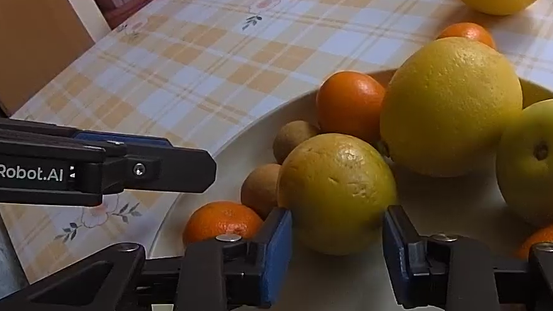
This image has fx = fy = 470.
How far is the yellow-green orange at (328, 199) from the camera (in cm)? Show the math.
Real size ≈ 3.8 cm
Opposite edges: (304, 242), (363, 141)
Apparent size = √((363 - 304)² + (242 - 141)²) = 117 px
Distance = focal length × real size / apparent size = 470 × 3.8 / 117 = 15.3 cm
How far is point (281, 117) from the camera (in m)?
0.234
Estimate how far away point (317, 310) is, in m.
0.171
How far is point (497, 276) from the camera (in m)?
0.085
